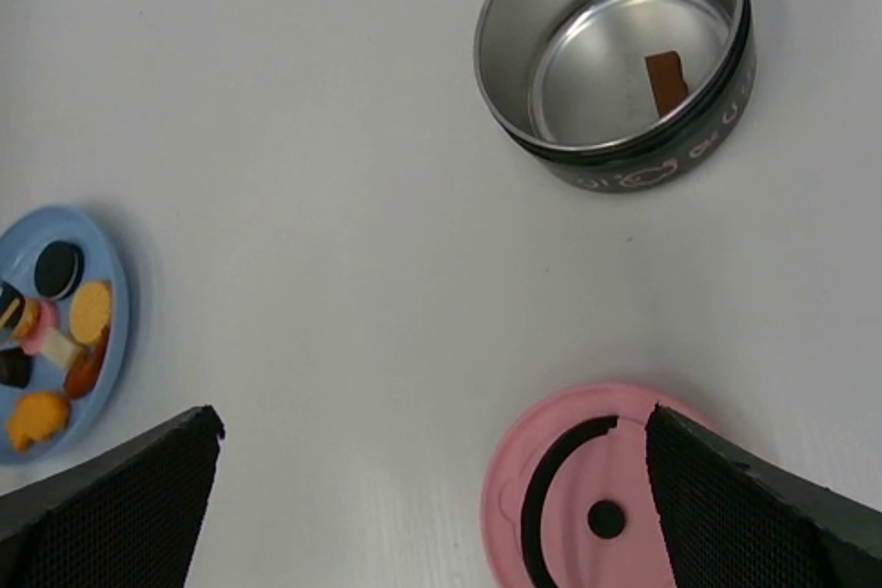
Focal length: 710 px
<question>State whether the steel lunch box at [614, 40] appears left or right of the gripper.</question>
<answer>right</answer>
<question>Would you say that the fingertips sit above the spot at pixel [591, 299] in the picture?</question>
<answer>no</answer>
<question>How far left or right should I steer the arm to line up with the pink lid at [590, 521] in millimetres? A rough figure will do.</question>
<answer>right by 69</answer>
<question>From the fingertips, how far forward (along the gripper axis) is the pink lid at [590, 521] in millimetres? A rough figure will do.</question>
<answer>53</answer>
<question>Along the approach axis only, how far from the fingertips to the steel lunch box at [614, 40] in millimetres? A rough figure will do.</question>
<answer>261</answer>
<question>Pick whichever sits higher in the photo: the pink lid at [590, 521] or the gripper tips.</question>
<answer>the gripper tips</answer>
